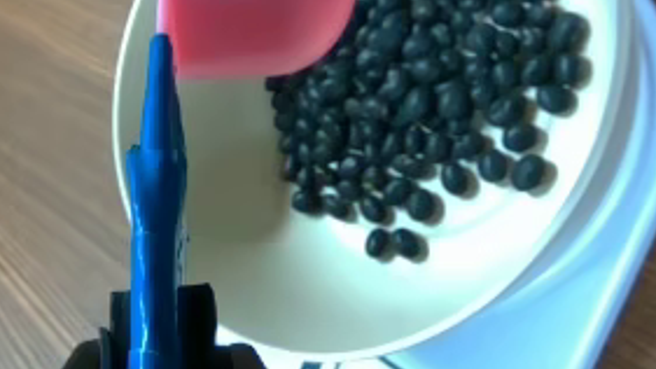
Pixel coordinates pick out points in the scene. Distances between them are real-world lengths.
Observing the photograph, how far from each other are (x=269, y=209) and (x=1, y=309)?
0.883 feet

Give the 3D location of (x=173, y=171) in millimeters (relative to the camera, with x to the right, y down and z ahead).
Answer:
(-19, -1, 91)

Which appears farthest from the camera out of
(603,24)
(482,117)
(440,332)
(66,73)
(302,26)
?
(66,73)

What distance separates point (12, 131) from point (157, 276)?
17.58 inches

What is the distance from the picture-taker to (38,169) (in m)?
0.462

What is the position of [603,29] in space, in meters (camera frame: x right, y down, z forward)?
(0.077, -0.045, 0.233)

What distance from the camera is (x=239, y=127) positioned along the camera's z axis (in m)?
0.292

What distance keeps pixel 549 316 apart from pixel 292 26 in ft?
0.507

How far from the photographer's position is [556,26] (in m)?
0.240

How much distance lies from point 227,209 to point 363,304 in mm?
62

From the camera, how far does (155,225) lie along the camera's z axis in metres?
0.087

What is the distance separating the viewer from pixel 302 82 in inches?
11.37

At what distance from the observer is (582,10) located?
23.8 centimetres

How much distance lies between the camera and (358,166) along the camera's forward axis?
0.891ft

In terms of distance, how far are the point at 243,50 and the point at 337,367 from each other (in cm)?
18.6

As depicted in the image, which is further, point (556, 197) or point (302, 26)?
point (556, 197)

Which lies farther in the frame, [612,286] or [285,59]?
[612,286]

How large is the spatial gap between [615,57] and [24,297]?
0.386 meters

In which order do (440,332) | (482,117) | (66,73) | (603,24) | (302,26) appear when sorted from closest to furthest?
(302,26)
(440,332)
(603,24)
(482,117)
(66,73)

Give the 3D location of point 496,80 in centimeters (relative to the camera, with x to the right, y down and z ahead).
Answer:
(5.1, -3.3, 24.8)

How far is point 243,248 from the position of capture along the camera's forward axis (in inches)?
10.52

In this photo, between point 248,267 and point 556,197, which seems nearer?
point 556,197

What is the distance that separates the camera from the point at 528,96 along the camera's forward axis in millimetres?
246
